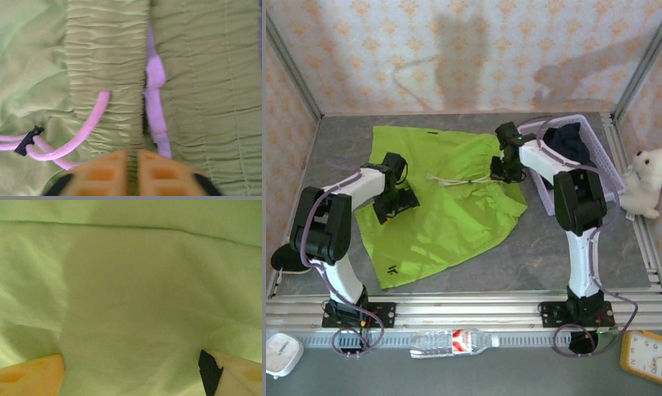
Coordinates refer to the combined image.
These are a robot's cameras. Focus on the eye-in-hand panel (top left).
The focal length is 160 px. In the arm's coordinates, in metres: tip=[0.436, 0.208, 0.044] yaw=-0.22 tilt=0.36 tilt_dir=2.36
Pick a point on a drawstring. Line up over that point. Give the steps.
Drawstring: pixel (92, 122)
Spot straight below the gripper: (140, 142)
Gap right in the image ≈ -0.022 m
Gap up in the image ≈ 0.021 m
Image right, in the arm's axes = (cos(yaw), sin(yaw)) = (cos(-0.22), sin(-0.22)) = (0.976, -0.218)
Image up, in the arm's axes = (-sin(yaw), cos(yaw)) = (0.218, 0.976)
Move = gap right × image right + gap up × image up = -0.022 × (0.976, -0.218) + 0.021 × (0.218, 0.976) = (-0.017, 0.025) m
Target = tip + move = (0.436, 0.208) + (-0.017, 0.025) = (0.419, 0.233) m
Distance to move = √((-0.017)² + 0.025²) = 0.030 m
Lined up already (within 0.02 m)? 0.030 ≥ 0.02, so no
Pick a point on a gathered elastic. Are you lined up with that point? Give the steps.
Gathered elastic: pixel (102, 41)
Spot straight below the gripper: (140, 142)
Gap right in the image ≈ -0.019 m
Gap up in the image ≈ 0.065 m
Image right, in the arm's axes = (cos(yaw), sin(yaw)) = (cos(-0.22), sin(-0.22)) = (0.976, -0.218)
Image up, in the arm's axes = (-sin(yaw), cos(yaw)) = (0.218, 0.976)
Move = gap right × image right + gap up × image up = -0.019 × (0.976, -0.218) + 0.065 × (0.218, 0.976) = (-0.004, 0.068) m
Target = tip + move = (0.436, 0.208) + (-0.004, 0.068) = (0.432, 0.276) m
Distance to move = √((-0.004)² + 0.068²) = 0.068 m
Lined up (within 0.02 m)? 0.068 ≥ 0.02, so no
